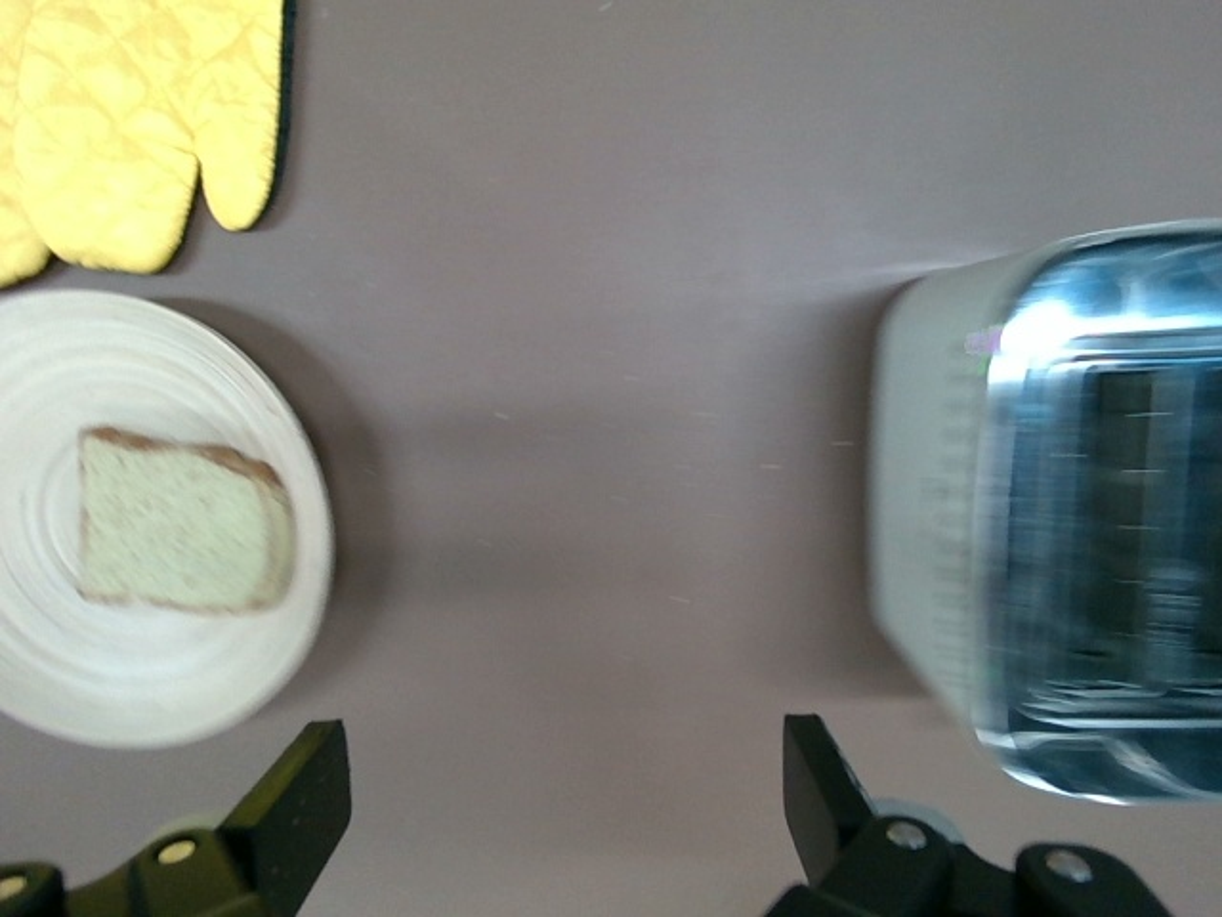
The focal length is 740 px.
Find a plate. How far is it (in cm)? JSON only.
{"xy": [134, 677], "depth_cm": 51.5}
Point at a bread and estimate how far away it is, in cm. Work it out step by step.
Position in the image: (184, 524)
Edge pixels: (186, 608), (188, 446)
Span in pixels = sqrt((188 - 186)**2 + (608 - 446)**2) = 162 px
Physical span ~ 11.0 cm
Distance from the camera = focal length * physical span / span in pixels = 740 * 11.0 / 162 = 50.2 cm
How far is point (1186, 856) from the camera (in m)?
0.523
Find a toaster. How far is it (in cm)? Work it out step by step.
Position in the image: (1045, 425)
Edge pixels: (1045, 247), (1045, 788)
Span in pixels = 788 - 247 = 541 px
Physical span ~ 23.4 cm
Distance from the camera = focal length * physical span / span in pixels = 740 * 23.4 / 541 = 32.0 cm
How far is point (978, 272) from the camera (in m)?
0.361
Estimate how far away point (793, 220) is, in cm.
46.4
